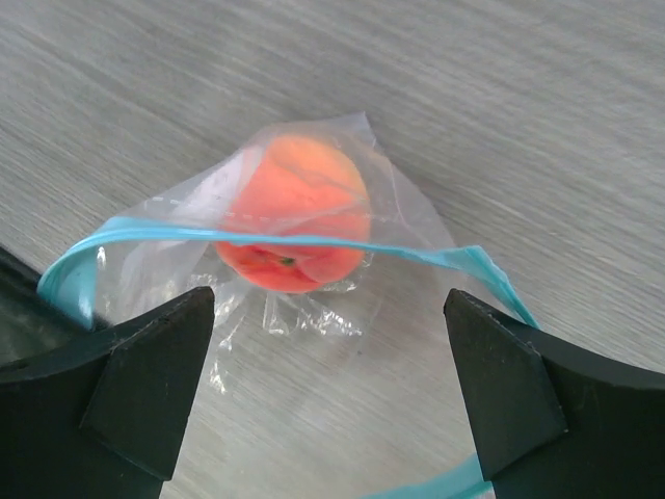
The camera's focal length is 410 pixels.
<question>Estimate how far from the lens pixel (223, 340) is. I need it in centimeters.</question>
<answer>Roughly 26 cm.</answer>
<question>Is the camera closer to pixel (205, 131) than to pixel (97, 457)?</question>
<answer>No</answer>
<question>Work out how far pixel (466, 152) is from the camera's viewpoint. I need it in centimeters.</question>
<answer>Estimated at 24 cm.</answer>
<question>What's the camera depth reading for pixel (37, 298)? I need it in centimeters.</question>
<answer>10 cm.</answer>
